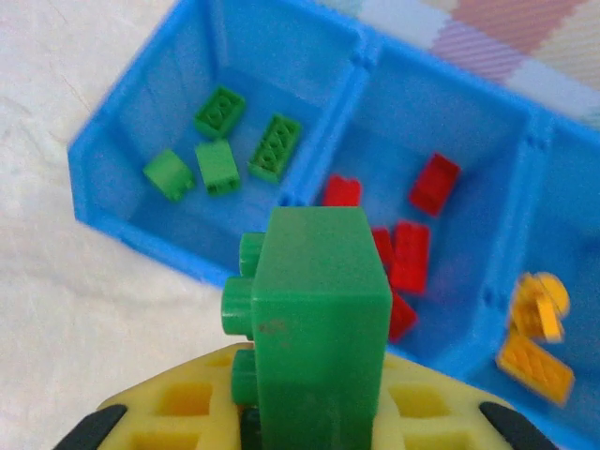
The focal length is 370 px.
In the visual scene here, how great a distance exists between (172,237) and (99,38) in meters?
0.243

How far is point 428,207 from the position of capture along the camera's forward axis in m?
0.367

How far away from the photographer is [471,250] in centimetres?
29.0

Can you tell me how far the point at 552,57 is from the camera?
35.0 centimetres

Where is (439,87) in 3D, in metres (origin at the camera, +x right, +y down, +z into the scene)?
(0.122, -0.118, 0.311)

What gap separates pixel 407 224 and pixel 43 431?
0.355 m

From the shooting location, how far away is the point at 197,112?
38.3 cm

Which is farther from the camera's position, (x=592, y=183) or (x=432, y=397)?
(x=592, y=183)

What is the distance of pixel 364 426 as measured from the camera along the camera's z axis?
0.065 metres

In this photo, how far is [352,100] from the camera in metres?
0.278

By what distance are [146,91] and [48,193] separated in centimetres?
15.2

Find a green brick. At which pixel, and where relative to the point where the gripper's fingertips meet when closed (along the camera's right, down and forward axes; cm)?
(319, 309), offset (0.2, -2.3, -3.8)

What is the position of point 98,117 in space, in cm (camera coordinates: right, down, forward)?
(-13.6, -7.5, 25.3)

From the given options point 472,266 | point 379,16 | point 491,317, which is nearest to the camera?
point 491,317

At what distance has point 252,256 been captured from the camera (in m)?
0.085

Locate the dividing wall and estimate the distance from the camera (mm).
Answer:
(319, 131), 269 mm

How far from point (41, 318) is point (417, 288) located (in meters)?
0.332

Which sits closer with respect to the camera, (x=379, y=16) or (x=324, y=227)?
(x=324, y=227)

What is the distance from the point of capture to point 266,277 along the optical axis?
58 mm
